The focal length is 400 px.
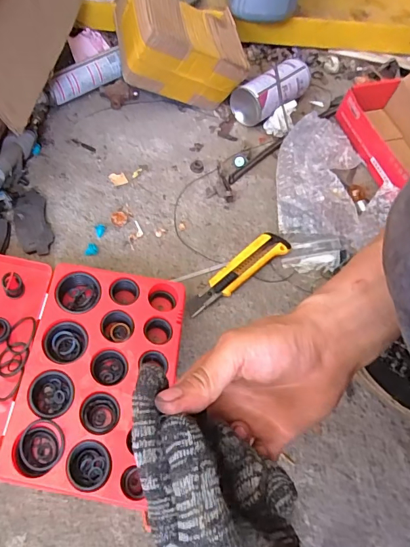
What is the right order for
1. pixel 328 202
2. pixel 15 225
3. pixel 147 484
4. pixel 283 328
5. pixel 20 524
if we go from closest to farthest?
pixel 147 484 < pixel 283 328 < pixel 20 524 < pixel 15 225 < pixel 328 202

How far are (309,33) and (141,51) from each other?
1.159 ft

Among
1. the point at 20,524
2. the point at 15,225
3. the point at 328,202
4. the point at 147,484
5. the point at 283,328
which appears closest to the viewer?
the point at 147,484

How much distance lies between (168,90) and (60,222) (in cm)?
28.2

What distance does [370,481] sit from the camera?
47.0 centimetres

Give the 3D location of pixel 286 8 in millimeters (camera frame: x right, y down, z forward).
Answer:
(130, -446, 668)

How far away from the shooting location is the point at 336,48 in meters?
0.769

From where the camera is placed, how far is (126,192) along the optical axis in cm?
59.0

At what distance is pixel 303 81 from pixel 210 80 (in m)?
0.166

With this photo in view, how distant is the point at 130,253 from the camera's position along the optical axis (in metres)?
0.541

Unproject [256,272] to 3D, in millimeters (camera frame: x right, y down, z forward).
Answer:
(62, -6, 558)

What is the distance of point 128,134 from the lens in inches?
25.45

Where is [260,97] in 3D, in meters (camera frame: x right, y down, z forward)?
(0.084, -0.289, 0.656)

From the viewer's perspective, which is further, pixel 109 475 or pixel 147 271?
pixel 147 271

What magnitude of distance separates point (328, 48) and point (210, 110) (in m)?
0.266

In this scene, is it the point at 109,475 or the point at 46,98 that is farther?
the point at 46,98

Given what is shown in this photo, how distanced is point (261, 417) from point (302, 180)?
370 millimetres

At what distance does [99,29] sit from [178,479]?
2.603 ft

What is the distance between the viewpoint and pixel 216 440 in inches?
10.79

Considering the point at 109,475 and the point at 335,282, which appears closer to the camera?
the point at 335,282

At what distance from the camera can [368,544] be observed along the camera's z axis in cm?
44.6

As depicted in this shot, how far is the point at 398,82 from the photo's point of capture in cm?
68.6

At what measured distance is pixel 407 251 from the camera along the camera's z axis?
19.0 cm
